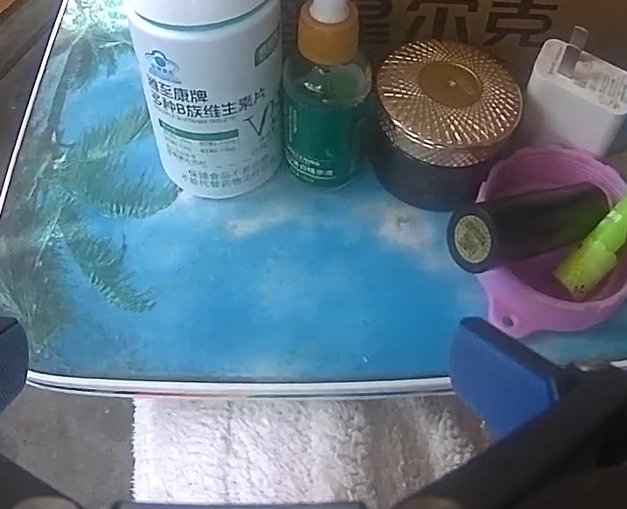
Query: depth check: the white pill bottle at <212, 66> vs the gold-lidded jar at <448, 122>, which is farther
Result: The gold-lidded jar is the farther one.
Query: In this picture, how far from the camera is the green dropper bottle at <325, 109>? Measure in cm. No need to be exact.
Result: Close to 23 cm.
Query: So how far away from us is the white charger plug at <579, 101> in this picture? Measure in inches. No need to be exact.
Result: I'd say 10 in.
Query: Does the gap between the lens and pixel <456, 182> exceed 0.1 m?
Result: yes
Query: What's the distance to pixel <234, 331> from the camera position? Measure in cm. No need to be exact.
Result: Close to 24 cm.
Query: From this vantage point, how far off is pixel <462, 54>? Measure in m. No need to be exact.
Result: I'd estimate 0.25 m.
